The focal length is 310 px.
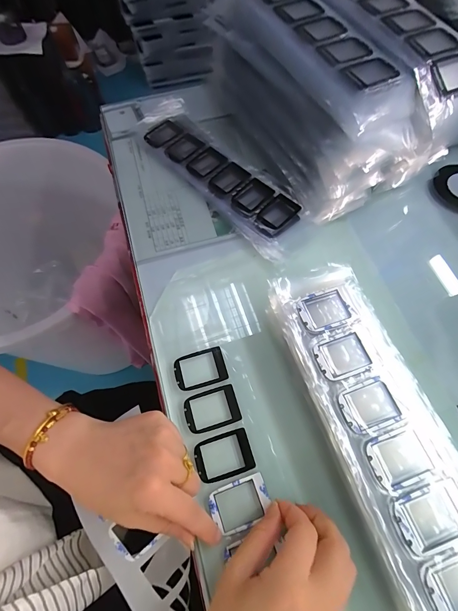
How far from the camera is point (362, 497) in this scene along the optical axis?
222 mm

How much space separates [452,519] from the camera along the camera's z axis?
21.3 centimetres

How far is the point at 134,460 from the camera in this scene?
0.745 feet

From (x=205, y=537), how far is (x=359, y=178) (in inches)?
14.96

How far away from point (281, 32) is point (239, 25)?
68mm

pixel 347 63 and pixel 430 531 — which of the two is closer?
pixel 430 531

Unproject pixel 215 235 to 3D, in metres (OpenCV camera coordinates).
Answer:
(-0.017, -0.088, 0.383)

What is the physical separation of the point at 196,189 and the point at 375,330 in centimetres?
27.5

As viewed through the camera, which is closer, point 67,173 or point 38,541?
point 38,541

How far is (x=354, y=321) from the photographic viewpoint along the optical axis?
27.3 centimetres

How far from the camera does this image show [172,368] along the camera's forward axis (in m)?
0.310

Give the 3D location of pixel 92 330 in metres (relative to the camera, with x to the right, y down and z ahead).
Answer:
(-0.275, 0.051, 0.617)

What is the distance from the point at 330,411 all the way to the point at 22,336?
0.526 metres

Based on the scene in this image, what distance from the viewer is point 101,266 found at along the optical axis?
1.877ft

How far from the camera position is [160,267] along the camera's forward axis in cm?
36.3

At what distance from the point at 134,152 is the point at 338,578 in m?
0.503

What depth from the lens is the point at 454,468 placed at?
224 mm

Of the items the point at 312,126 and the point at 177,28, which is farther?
the point at 177,28

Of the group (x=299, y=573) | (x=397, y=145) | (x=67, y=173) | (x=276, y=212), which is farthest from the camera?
(x=67, y=173)

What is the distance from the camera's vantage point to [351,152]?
12.28 inches

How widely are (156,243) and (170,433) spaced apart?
223mm

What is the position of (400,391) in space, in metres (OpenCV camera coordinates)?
(0.140, 0.070, 0.249)

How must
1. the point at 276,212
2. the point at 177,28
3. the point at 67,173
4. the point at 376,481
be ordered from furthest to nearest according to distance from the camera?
the point at 177,28, the point at 67,173, the point at 276,212, the point at 376,481
